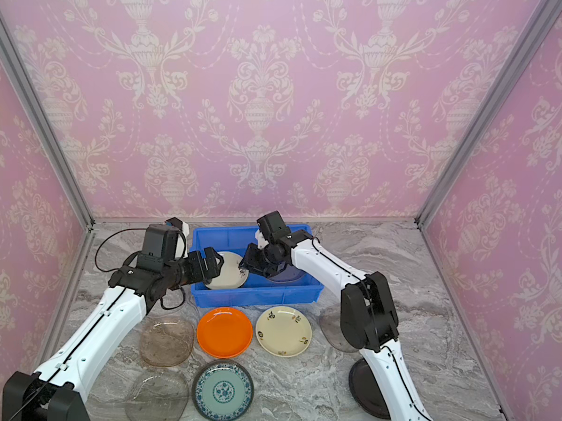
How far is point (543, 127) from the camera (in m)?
0.789
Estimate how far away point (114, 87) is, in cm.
91.4
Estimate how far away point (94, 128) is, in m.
1.008
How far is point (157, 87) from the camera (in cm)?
91.2
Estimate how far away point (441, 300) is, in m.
1.025
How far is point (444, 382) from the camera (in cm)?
87.1
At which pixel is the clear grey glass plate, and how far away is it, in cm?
(154, 401), 84.8 cm
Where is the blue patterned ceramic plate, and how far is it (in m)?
(223, 391), 0.858 m
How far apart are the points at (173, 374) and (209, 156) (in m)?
0.636
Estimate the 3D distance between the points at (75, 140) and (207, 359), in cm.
74.1
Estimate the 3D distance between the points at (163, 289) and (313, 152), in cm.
68.0
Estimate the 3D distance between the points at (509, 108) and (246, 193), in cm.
74.8
